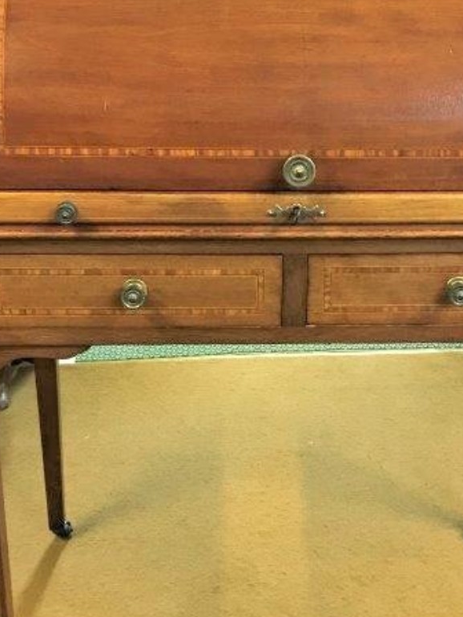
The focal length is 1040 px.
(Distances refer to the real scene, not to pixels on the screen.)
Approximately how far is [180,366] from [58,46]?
1.55 meters

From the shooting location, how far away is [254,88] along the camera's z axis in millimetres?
1258

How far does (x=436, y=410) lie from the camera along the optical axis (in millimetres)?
2536

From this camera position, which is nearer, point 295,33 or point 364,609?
point 295,33

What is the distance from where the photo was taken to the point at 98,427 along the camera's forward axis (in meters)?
2.49

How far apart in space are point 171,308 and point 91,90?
301 millimetres

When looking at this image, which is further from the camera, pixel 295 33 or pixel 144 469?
pixel 144 469

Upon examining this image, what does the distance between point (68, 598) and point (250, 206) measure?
1004 mm

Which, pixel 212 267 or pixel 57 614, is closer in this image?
pixel 212 267

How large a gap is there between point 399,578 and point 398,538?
123mm

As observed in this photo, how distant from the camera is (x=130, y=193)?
1290mm

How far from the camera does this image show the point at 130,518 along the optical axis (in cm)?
218

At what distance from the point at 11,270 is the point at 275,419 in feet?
4.16

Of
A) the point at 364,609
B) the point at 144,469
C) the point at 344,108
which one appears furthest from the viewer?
the point at 144,469

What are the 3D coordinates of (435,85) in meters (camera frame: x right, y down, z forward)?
(0.25, -0.27, 1.26)

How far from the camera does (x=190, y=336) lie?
1.39 meters

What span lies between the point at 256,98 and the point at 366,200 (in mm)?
185

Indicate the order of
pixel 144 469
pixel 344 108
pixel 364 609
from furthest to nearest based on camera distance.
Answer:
pixel 144 469 → pixel 364 609 → pixel 344 108

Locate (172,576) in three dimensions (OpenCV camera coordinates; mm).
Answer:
(-111, 514, 2016)

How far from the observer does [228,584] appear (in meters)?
1.99

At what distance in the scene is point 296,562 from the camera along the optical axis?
80.3 inches

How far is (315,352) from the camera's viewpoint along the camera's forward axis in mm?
2788

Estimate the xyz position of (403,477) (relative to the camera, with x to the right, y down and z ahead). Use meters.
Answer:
(0.38, 0.37, 2.30)
